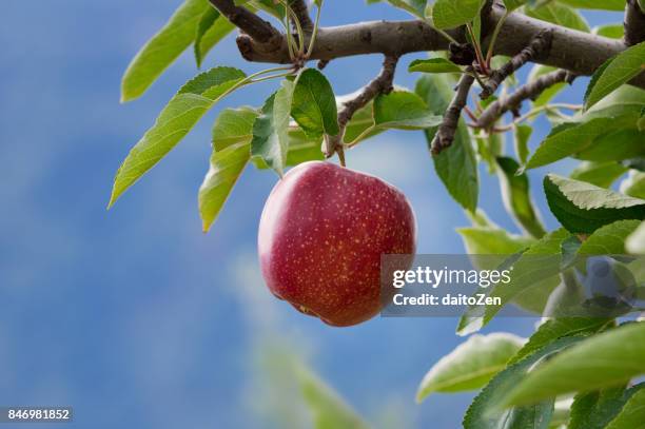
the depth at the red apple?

64.4 centimeters

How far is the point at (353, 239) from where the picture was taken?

64.5 centimeters

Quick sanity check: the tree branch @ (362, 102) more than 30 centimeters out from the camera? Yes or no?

Yes

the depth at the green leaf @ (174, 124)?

62.0 centimeters

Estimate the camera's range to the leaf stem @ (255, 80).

66.3 centimeters

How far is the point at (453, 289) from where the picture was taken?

68.1 centimeters

